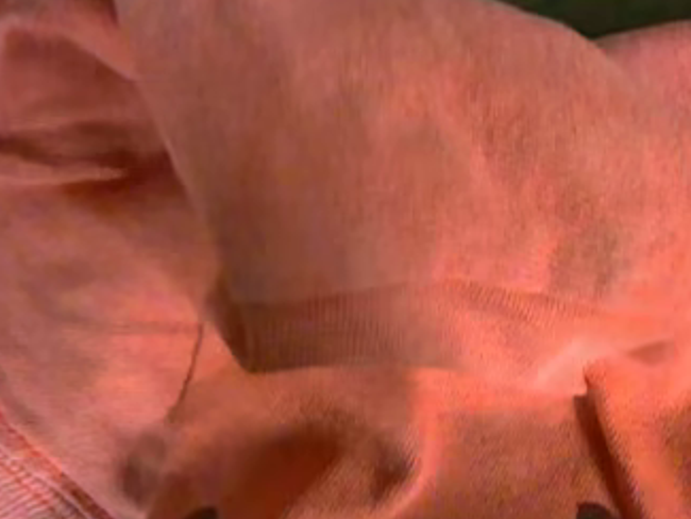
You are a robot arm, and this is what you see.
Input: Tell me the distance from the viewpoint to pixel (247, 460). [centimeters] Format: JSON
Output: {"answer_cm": 12.6}
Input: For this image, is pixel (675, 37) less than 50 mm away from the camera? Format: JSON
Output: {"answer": false}
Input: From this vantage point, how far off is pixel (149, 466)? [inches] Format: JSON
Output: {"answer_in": 5.2}
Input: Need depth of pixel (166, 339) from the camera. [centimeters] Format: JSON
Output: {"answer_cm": 12.6}
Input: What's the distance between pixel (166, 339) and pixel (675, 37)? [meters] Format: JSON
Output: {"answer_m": 0.099}
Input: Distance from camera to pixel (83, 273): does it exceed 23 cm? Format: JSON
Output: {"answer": false}
